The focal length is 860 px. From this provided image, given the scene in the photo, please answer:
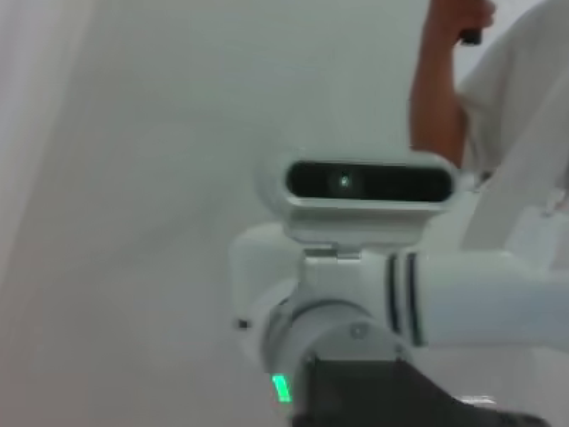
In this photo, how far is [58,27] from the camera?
1444mm

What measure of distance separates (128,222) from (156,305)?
0.181 metres

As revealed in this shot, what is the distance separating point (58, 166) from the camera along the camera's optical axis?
68.22 inches

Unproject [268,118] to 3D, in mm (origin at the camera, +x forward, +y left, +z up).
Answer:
(1751, 32, 194)

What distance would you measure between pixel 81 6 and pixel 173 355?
72.0 centimetres

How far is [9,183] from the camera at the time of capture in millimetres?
1494

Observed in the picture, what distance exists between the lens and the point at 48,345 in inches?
69.86

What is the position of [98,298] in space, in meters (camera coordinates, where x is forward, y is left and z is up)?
(1.770, 0.375, -0.171)

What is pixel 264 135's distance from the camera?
1.755 metres

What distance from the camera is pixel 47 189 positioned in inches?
68.36

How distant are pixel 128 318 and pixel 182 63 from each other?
530mm

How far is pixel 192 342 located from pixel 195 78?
0.541m

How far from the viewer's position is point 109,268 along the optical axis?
176.4 cm

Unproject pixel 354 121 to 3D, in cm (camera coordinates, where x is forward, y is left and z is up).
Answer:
(176.5, -14.3, 19.0)

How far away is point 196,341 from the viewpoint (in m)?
1.797

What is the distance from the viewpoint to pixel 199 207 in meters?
1.763

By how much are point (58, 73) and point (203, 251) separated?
461 mm

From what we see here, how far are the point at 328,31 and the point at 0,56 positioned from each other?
2.450 feet
